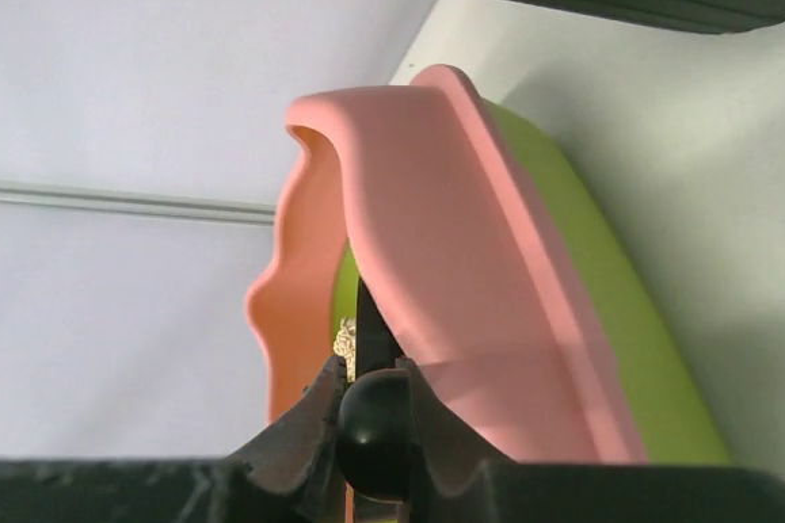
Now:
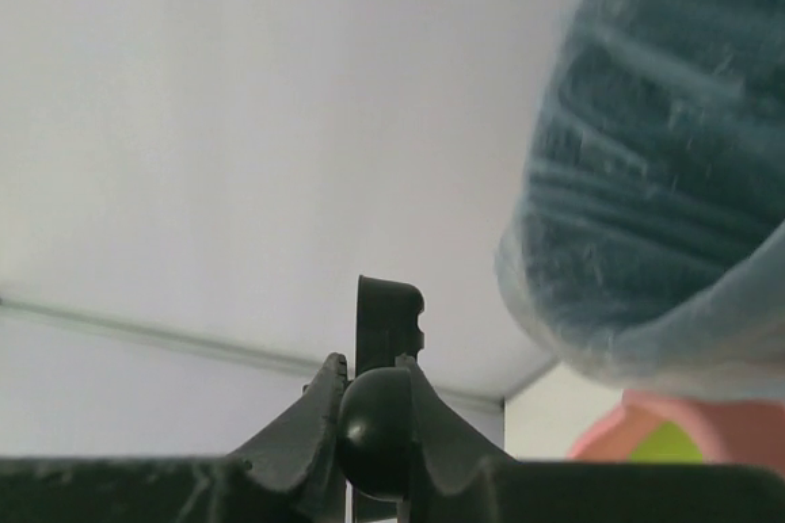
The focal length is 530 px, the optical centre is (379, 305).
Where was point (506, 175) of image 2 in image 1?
out of view
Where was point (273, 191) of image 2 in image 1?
out of view
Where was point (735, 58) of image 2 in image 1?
out of view
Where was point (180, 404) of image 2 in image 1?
out of view
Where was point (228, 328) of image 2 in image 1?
out of view
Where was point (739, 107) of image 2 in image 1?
out of view
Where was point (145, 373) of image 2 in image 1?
out of view
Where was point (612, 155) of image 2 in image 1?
out of view
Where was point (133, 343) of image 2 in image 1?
out of view
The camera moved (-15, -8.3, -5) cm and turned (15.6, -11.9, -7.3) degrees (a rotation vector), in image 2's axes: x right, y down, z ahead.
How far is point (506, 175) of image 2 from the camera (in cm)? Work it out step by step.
In image 1: out of view, so can't triangulate
Depth by eye: about 52.1 cm
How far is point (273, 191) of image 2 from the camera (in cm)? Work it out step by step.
In image 1: out of view, so can't triangulate
Depth by eye: about 59.7 cm
